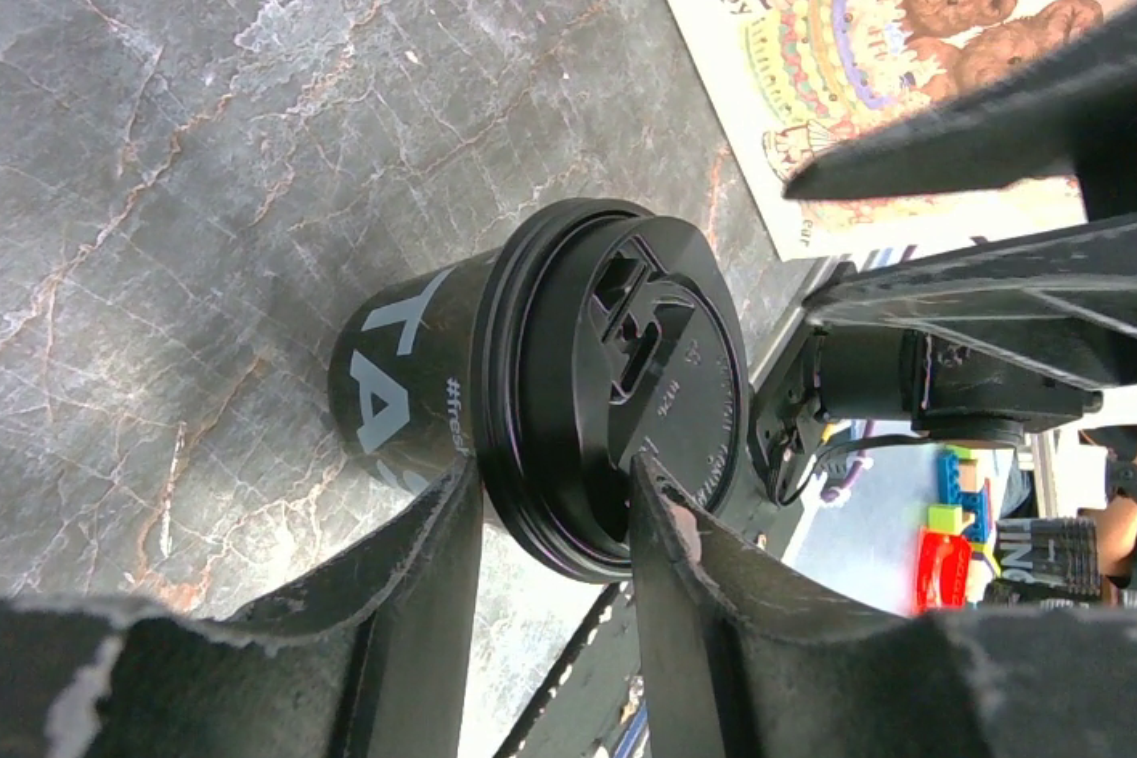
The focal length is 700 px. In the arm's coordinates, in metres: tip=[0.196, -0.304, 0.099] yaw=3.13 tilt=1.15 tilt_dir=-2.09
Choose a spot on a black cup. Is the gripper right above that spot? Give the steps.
Black cup: at (548, 358)
Where the gripper would land: (552, 472)
Gap right in the image ≈ -0.012 m
Gap up in the image ≈ 0.023 m
Image right, in the arm's axes = (cos(yaw), sin(yaw)) = (cos(3.13), sin(3.13)) = (-1.000, 0.012)
Image up, in the arm's axes = (-sin(yaw), cos(yaw)) = (-0.012, -1.000)
Move = gap right * image right + gap up * image up = -0.012 * (-1.000, 0.012) + 0.023 * (-0.012, -1.000) = (0.012, -0.023) m
New position = tip + move = (0.196, -0.304) + (0.012, -0.023) = (0.208, -0.327) m
Distance to move = sqrt(0.012^2 + (-0.023)^2) = 0.026 m
Lined up (within 0.02 m)? 0.026 >= 0.02, so no
